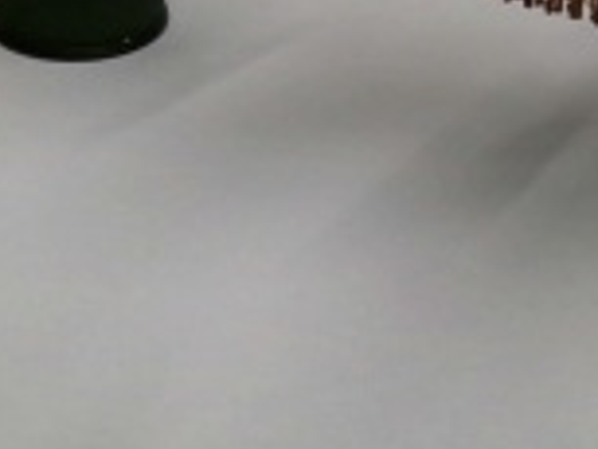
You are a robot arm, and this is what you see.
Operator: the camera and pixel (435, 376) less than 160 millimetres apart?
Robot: no
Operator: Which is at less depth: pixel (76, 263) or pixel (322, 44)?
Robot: pixel (76, 263)
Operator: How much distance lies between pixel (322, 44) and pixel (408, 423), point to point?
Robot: ~215 millimetres
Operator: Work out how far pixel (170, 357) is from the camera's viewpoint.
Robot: ~244 millimetres
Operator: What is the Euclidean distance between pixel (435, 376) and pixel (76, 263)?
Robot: ~116 millimetres
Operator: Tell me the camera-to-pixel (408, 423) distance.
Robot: ~232 millimetres
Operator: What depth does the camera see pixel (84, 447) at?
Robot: ~218 millimetres
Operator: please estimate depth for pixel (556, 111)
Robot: ~368 millimetres
